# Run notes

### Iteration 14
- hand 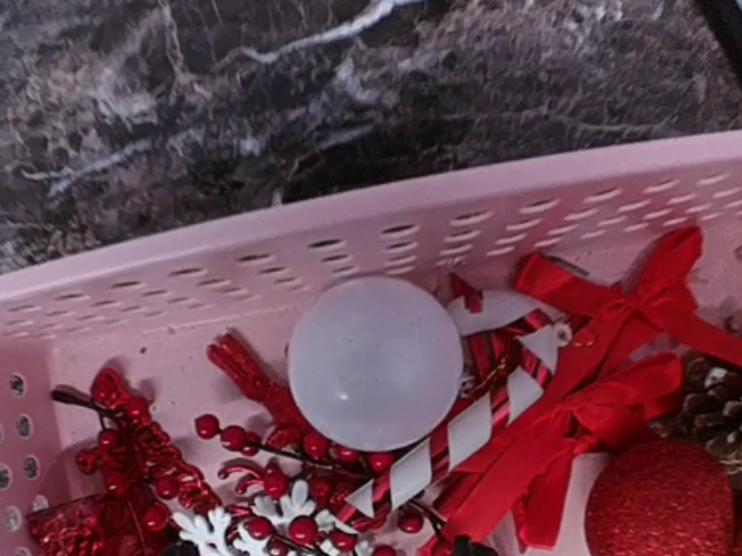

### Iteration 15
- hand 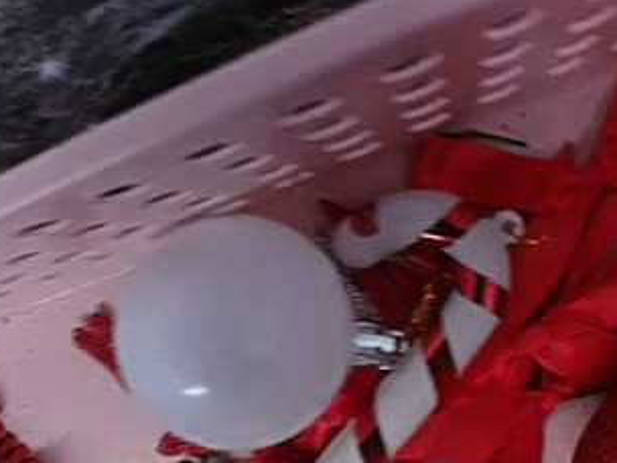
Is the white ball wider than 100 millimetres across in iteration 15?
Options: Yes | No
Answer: No
